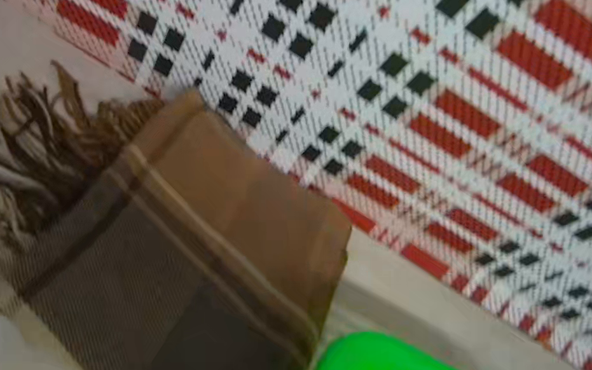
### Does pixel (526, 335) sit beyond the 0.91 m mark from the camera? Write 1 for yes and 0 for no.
0

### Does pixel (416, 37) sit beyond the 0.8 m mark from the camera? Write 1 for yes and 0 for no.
0

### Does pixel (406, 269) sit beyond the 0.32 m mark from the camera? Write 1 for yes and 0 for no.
1

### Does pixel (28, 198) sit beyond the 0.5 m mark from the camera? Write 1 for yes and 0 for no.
0

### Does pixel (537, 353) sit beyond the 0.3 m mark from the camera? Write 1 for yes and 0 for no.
1

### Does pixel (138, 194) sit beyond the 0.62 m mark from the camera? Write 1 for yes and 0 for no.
0

